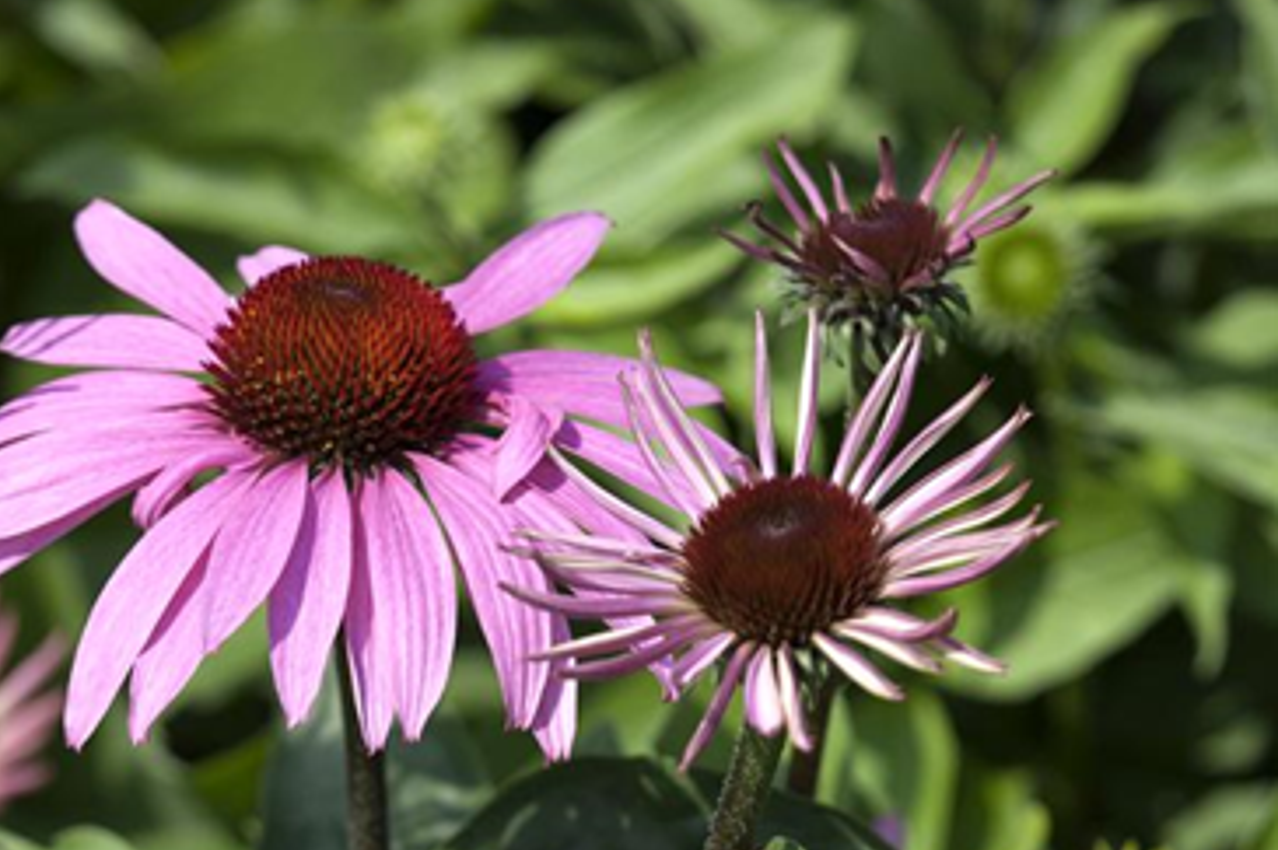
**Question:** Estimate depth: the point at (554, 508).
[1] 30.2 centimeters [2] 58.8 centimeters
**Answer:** 2

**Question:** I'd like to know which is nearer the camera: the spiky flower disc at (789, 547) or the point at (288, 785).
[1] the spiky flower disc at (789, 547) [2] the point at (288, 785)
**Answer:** 1

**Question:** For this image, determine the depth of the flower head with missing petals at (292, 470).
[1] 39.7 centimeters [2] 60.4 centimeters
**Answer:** 2

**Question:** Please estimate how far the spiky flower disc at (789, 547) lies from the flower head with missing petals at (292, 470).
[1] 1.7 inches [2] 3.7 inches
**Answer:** 2

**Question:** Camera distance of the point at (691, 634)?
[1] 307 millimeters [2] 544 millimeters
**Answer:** 2

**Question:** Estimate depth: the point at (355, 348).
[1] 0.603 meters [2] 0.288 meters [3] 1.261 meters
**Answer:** 1

